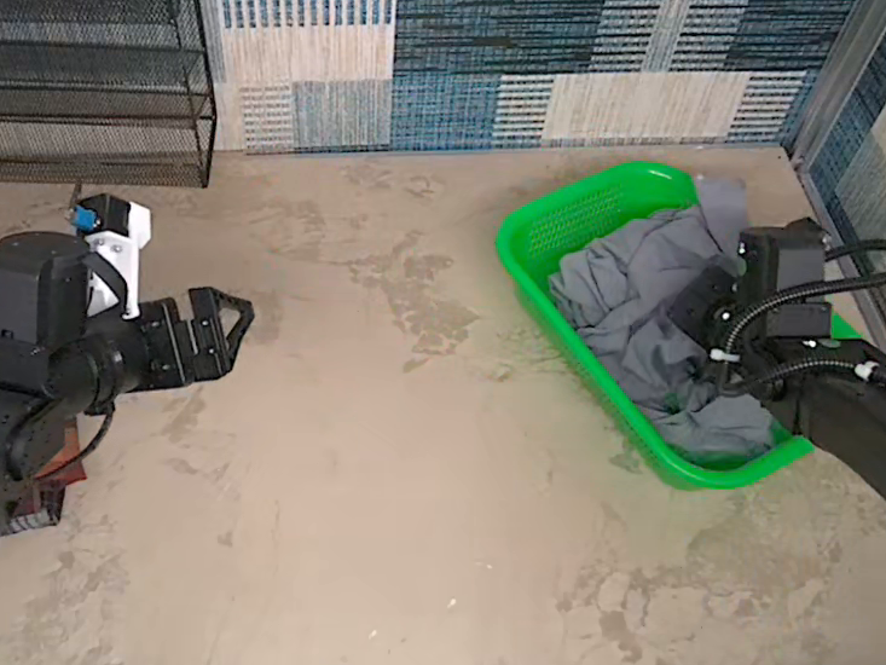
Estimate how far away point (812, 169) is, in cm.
126.6
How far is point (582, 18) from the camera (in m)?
1.125
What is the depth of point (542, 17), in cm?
112.3
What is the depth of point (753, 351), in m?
0.697
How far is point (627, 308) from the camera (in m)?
0.994
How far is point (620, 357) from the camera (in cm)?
97.0
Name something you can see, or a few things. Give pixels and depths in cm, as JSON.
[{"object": "black wire shelf rack", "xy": [102, 74], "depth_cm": 116.8}]
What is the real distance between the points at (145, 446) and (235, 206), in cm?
34.9
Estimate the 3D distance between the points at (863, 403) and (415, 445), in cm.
45.8
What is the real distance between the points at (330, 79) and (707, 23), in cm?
47.1
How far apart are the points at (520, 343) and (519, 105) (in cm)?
34.9
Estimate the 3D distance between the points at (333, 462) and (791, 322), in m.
0.462
